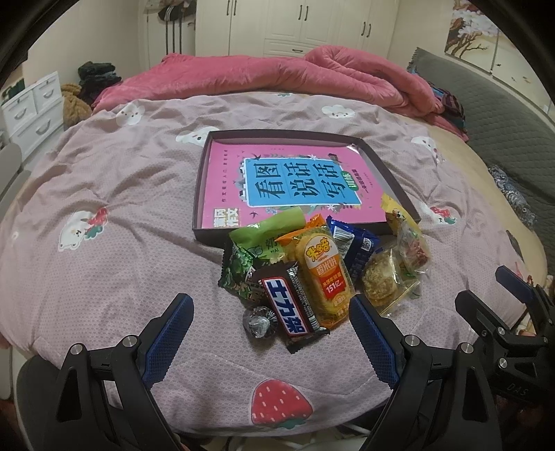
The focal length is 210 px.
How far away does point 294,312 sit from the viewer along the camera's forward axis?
0.553 ft

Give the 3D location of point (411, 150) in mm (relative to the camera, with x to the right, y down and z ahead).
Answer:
(332, -210, 407)

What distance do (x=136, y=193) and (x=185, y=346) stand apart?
23.2 centimetres

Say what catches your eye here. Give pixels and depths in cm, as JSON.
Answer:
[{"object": "bed", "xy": [104, 194], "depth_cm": 25.6}, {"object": "pink book", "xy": [295, 184], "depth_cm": 30.5}, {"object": "chocolate bar", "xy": [291, 305], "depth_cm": 16.9}, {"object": "green packet", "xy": [243, 274], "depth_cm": 19.1}, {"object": "foil sweet", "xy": [258, 323], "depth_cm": 16.3}]

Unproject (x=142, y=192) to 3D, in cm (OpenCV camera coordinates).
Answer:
(-19.6, -6.8, 27.2)

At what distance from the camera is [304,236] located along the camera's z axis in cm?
18.4

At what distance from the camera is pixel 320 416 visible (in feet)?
0.479

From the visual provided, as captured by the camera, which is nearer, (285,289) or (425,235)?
(285,289)

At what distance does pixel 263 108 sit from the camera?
445 mm

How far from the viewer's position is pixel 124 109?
38.0cm

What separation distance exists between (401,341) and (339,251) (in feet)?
0.416

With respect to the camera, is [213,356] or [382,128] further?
[382,128]

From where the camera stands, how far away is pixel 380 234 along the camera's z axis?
262 millimetres

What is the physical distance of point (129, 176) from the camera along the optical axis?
0.268 meters

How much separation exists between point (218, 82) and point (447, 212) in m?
0.736

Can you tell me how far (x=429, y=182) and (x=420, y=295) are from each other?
29.0 centimetres

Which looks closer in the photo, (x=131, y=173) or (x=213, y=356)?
(x=213, y=356)

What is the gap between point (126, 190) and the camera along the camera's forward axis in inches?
10.51
